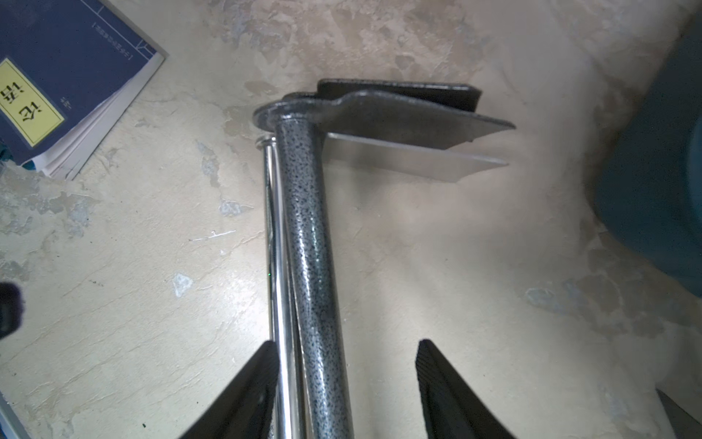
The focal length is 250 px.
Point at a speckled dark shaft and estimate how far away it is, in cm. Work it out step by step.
Pixel: (298, 136)
Endpoints: (293, 281), (334, 276)
Size in pixels = √((334 - 293)² + (281 - 276)²) = 41 px
Real size ≈ 2.2 cm
Depth = focal length · real size / size in pixels = 250 · 2.2 / 41 = 13.4 cm
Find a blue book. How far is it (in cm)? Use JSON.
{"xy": [79, 63], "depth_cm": 21.2}
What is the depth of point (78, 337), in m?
0.21
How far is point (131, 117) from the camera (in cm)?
21.8
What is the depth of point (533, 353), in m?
0.18
